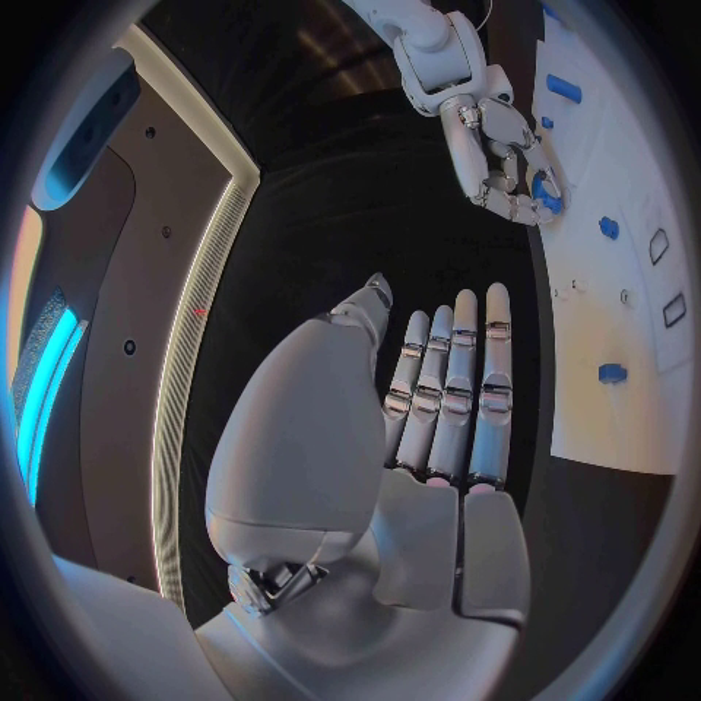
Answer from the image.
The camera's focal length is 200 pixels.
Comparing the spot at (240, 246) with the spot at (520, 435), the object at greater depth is the spot at (240, 246).
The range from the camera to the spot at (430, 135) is 32 in.
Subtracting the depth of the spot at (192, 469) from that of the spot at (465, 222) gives -11 in.
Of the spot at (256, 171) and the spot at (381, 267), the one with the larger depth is the spot at (256, 171).
